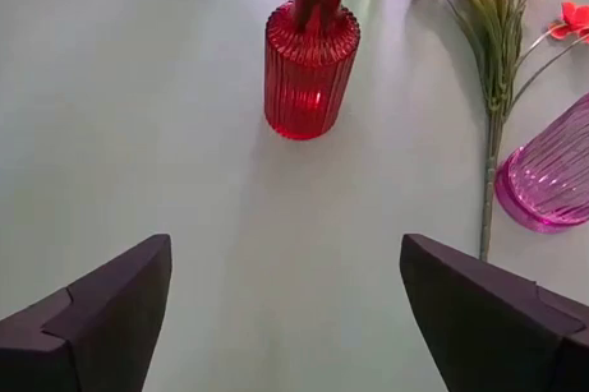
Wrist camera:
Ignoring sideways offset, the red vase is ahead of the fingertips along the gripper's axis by 16.2 centimeters.
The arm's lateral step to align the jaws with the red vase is 2.1 centimeters to the right.
